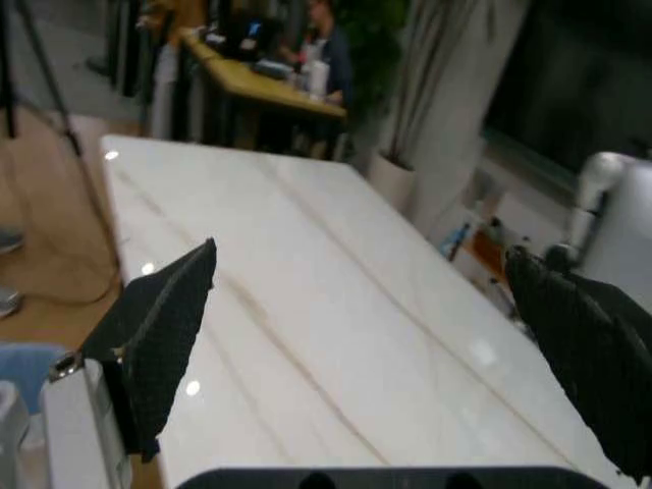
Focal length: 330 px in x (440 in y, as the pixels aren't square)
- Find the depth of the spot at pixel 191,61. No need to be exact.
- about 221cm
- How much is the distance from the spot at pixel 534,99 to the spot at pixel 191,61? No need to be exact.
- about 220cm
- What depth would a depth sensor at the camera report for the spot at pixel 505,225? No need to be exact.
- about 227cm
- Depth to the spot at pixel 534,99, please. No need to be exact.
- about 201cm
- How much distance separates the camera from the spot at pixel 406,390? No need to be exact.
- about 53cm
- Of the spot at pixel 524,201 and the spot at pixel 599,113, which has the smaller depth?
- the spot at pixel 599,113
- How far from the camera would you say the spot at pixel 17,175 is? No need to be exact.
- about 186cm
